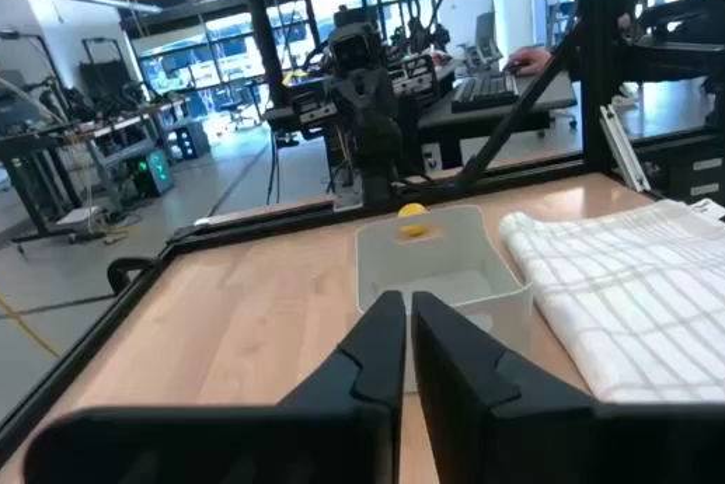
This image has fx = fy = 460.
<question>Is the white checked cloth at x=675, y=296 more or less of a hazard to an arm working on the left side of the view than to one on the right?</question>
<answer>less</answer>
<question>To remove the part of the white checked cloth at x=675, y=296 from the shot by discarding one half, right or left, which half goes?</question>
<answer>right</answer>
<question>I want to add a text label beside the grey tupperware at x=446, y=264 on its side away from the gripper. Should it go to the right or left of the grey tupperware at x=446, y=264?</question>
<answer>right</answer>
